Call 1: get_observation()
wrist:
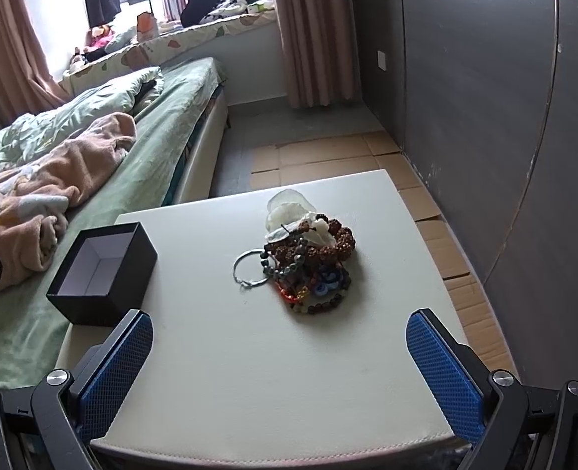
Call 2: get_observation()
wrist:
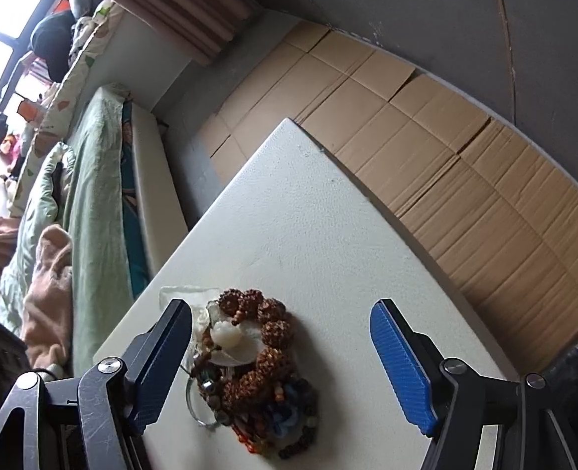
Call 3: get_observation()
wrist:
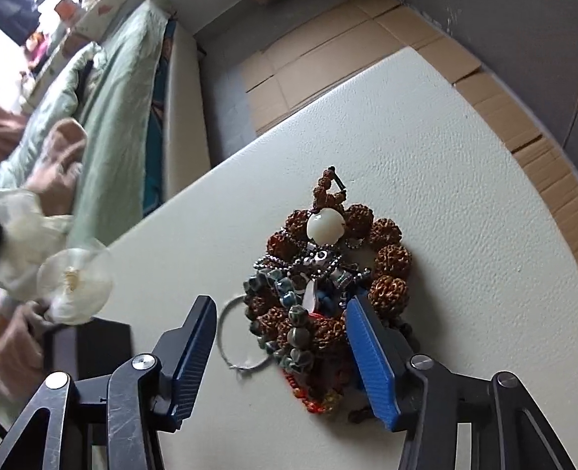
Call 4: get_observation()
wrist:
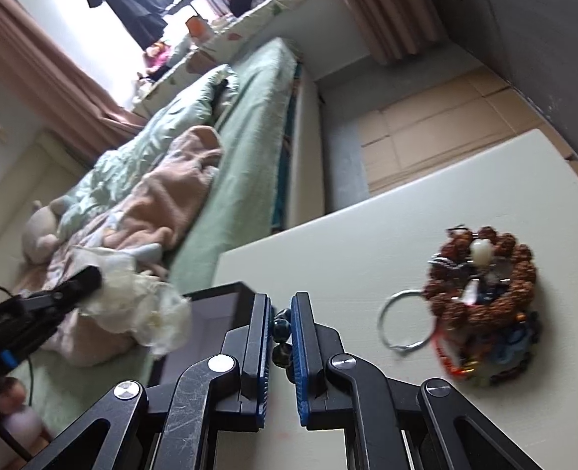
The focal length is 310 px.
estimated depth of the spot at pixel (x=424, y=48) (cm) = 134
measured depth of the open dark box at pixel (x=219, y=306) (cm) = 32
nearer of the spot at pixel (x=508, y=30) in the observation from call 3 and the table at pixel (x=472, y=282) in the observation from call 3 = table at pixel (x=472, y=282) in the observation from call 3
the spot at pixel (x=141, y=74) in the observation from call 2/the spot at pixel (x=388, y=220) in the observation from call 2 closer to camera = spot at pixel (x=388, y=220) in the observation from call 2
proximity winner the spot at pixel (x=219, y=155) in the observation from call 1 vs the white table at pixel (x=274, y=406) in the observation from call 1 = white table at pixel (x=274, y=406) in the observation from call 1
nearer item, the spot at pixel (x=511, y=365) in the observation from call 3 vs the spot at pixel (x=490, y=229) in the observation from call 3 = spot at pixel (x=511, y=365) in the observation from call 3
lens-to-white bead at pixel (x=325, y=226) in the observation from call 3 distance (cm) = 15
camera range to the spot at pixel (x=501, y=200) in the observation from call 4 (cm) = 23
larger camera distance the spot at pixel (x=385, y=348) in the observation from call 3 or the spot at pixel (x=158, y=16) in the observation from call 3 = spot at pixel (x=158, y=16) in the observation from call 3
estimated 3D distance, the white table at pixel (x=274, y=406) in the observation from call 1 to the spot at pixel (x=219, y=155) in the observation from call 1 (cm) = 144
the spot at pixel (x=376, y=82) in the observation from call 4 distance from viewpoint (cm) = 141
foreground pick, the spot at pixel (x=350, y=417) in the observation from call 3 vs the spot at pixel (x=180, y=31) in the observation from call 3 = spot at pixel (x=350, y=417) in the observation from call 3
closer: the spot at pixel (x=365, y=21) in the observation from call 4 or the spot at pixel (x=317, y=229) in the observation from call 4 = spot at pixel (x=317, y=229) in the observation from call 4
